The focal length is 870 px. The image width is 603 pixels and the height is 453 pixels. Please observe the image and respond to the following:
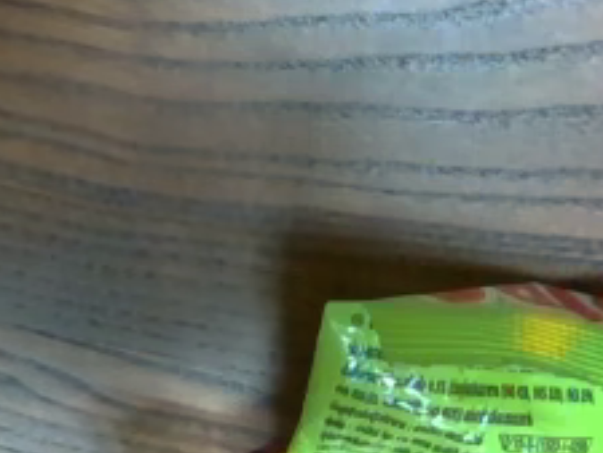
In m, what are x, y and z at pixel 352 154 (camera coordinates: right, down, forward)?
(0.010, -0.016, 0.201)

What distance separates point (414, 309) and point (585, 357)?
0.03 meters

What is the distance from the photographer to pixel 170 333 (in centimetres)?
20.9

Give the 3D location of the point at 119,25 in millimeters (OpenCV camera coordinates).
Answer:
(-39, -43, 187)

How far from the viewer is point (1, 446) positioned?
0.21 meters

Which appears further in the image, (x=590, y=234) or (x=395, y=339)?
(x=590, y=234)

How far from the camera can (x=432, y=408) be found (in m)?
0.16

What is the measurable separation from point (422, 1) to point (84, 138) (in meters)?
0.08

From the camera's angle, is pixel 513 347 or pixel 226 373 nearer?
pixel 513 347

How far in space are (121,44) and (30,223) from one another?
0.151 ft

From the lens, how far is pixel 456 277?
21.2 cm

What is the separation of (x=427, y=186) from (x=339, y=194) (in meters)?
0.02

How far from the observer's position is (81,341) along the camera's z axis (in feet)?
0.68

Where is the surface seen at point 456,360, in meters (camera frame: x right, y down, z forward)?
(0.027, 0.024, 0.161)

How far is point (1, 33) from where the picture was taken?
18.5cm

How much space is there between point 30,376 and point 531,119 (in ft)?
0.43

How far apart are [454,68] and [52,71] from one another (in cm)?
8.6

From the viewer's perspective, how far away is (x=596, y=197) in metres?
0.21

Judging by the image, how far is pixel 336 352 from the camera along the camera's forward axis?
156 millimetres

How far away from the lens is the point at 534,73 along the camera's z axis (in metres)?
0.20

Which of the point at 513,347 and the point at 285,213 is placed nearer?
the point at 513,347
